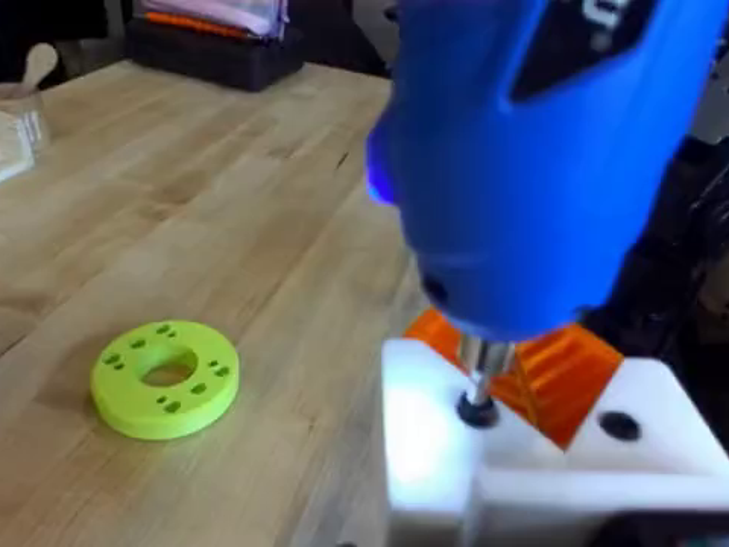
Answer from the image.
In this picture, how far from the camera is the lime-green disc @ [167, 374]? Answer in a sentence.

The lime-green disc @ [167, 374] sits about 35.8 centimetres away.

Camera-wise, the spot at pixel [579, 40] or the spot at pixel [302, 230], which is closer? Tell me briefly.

the spot at pixel [579, 40]

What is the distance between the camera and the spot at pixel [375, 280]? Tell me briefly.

Roughly 47.7 centimetres from the viewpoint.

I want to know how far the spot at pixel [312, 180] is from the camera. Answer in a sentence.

It's about 61.3 centimetres away.

